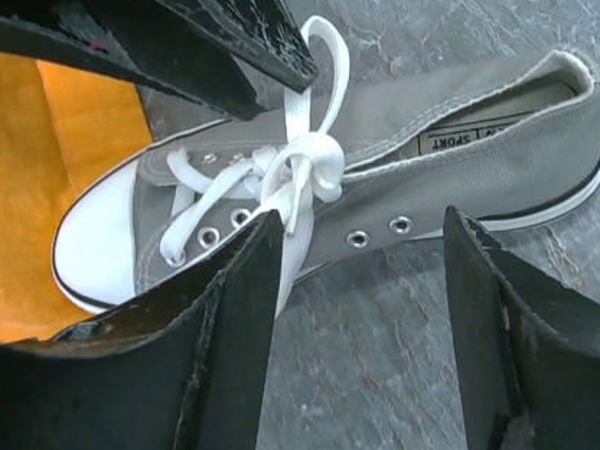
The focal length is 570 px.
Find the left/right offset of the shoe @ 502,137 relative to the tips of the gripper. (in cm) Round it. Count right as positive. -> 5
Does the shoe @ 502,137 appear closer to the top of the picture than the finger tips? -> yes
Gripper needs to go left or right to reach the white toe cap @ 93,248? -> left
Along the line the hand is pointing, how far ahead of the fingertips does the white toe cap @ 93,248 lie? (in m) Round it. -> 0.05
